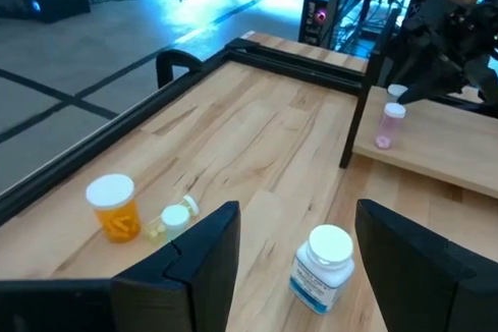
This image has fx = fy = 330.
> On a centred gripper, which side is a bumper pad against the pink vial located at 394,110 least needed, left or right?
left
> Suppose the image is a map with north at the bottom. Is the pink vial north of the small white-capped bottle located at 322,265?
no
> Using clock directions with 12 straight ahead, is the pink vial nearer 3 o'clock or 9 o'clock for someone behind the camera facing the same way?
3 o'clock
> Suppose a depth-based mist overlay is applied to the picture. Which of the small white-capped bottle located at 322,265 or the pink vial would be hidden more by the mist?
the pink vial
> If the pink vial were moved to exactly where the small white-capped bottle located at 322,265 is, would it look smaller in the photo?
no
